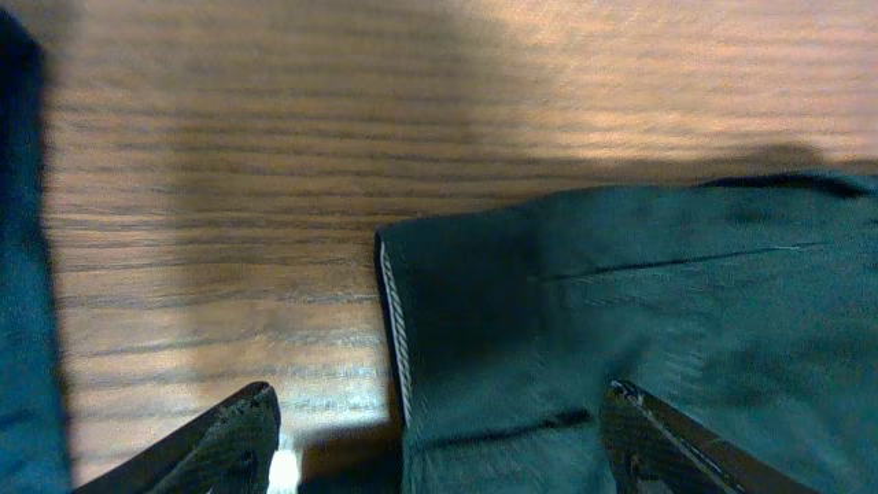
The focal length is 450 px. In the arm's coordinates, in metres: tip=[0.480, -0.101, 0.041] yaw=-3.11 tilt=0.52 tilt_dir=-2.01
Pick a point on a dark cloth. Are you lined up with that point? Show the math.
Dark cloth: at (34, 468)
Where the gripper would land: (417, 377)
Error right in the image ≈ -0.095 m
Error up in the image ≈ -0.023 m
Image right, in the arm's axes = (cos(yaw), sin(yaw)) = (cos(-3.11), sin(-3.11)) = (-1.000, -0.032)
Image up, in the arm's axes = (-sin(yaw), cos(yaw)) = (0.032, -1.000)
Move = error right × image right + error up × image up = -0.095 × (-1.000, -0.032) + (-0.023) × (0.032, -1.000) = (0.094, 0.026) m
New position = tip + move = (0.480, -0.101) + (0.094, 0.026) = (0.574, -0.075) m
Length of the move = √(0.094² + 0.026²) = 0.098 m
Lined up (within 0.02 m)? 0.098 ≥ 0.02, so no
